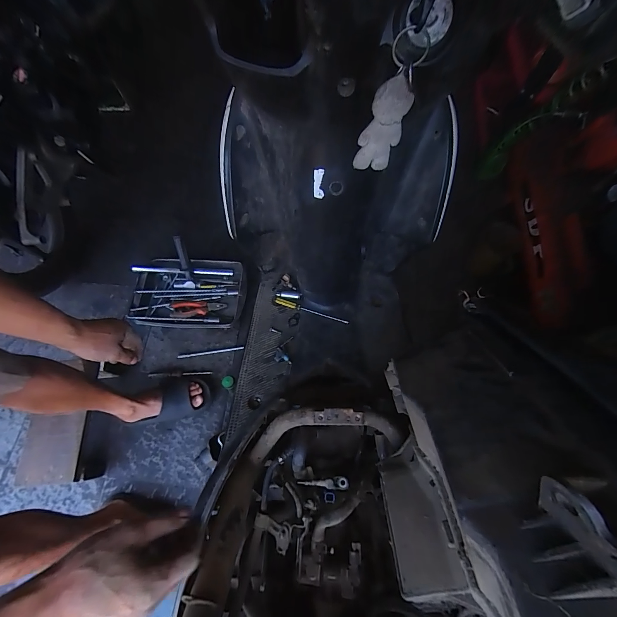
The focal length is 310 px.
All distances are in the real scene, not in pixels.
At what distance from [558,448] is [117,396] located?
2.916 ft

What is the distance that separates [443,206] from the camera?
0.559 metres

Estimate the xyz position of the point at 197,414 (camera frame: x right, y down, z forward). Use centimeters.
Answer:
(-32.1, 30.8, 89.6)

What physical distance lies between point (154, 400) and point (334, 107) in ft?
2.710

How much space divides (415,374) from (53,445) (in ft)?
3.055

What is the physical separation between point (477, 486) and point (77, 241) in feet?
4.332

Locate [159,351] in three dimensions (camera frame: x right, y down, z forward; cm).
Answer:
(-48.0, 13.8, 99.4)

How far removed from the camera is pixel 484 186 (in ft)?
3.489

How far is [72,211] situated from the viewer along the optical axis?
107.6 cm

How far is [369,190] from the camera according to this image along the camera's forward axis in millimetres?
528

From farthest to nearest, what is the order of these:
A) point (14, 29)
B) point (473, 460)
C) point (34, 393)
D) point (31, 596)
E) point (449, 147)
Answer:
point (14, 29), point (34, 393), point (449, 147), point (31, 596), point (473, 460)

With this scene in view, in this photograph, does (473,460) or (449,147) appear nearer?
(473,460)

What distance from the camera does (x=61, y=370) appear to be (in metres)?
0.669

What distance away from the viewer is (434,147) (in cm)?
51.1

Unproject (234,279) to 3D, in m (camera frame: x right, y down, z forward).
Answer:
(-0.257, -0.101, 1.069)

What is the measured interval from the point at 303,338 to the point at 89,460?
27.89 inches

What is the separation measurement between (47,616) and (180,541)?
4.12 inches

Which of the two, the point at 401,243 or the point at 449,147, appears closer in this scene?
the point at 449,147

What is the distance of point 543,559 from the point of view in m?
0.169

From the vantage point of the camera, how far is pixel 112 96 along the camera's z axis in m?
1.318

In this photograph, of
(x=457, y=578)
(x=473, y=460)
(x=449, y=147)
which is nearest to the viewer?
(x=473, y=460)

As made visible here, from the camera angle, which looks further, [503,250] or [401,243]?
[503,250]

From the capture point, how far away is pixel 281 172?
54.0cm
